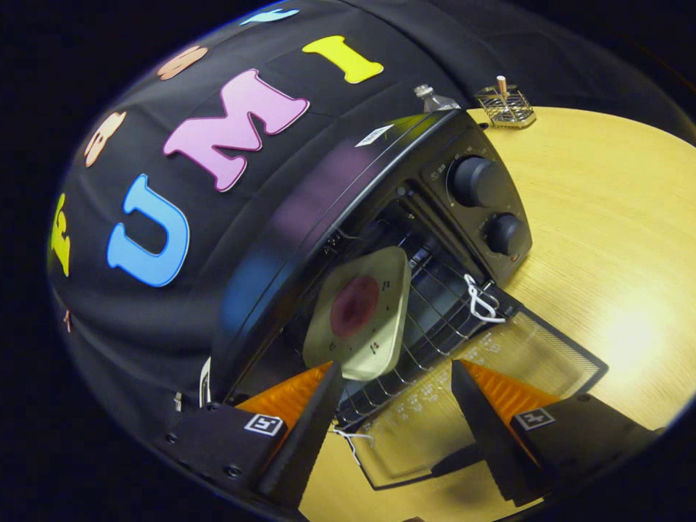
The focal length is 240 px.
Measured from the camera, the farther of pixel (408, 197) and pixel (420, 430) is pixel (420, 430).
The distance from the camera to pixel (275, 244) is 195 millimeters.
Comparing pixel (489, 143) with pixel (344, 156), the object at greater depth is pixel (344, 156).
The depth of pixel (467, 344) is 210 millimeters.
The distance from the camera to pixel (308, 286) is 130 millimeters.
